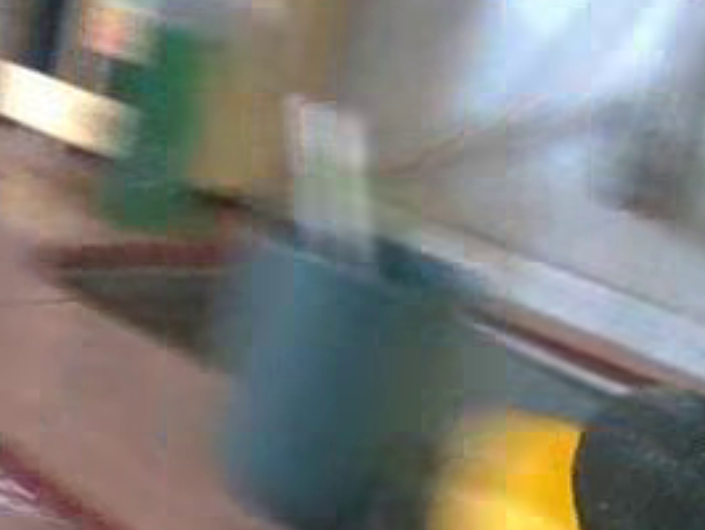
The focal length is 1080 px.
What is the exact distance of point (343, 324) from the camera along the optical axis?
32.6 cm

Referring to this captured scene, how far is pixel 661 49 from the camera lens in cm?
80.5

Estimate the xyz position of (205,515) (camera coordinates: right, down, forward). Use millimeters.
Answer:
(-48, 81, 339)

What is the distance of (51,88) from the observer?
87.7cm

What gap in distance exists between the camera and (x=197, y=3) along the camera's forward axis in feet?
2.34

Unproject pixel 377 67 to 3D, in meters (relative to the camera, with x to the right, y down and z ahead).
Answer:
(0.017, -0.163, 0.923)

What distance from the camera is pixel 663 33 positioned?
31.68 inches

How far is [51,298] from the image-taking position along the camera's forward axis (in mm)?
520

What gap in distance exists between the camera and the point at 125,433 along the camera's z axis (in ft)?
1.26

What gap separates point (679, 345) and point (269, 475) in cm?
51.5

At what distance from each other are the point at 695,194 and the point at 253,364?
525mm

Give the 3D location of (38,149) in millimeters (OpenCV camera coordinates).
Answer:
(-276, -103, 919)

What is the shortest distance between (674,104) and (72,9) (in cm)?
45.9

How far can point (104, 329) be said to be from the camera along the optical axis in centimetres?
49.8

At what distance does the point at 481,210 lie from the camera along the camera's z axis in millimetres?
875
